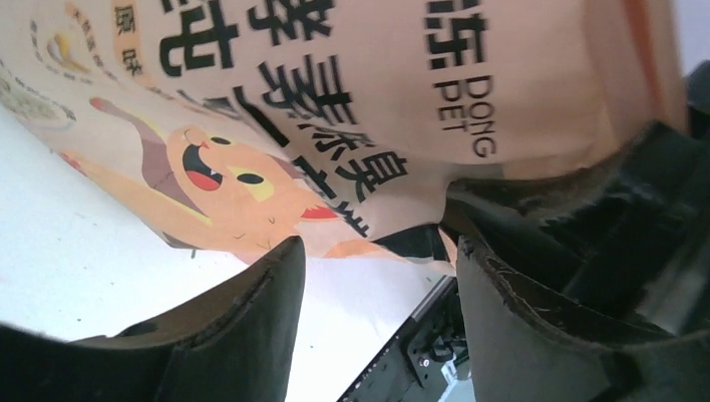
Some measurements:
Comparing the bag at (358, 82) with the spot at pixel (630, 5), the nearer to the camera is the spot at pixel (630, 5).
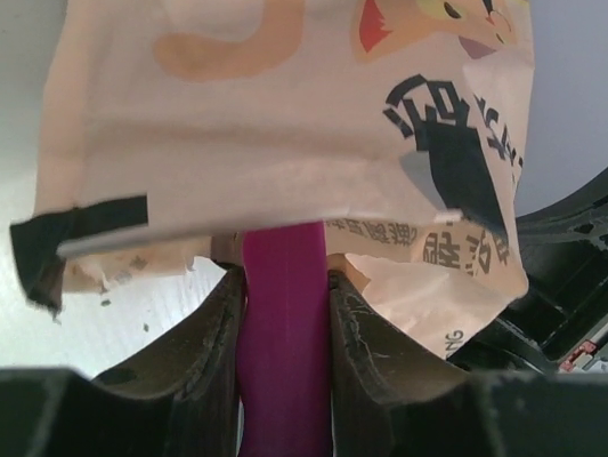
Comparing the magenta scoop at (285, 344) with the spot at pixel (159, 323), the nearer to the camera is the magenta scoop at (285, 344).
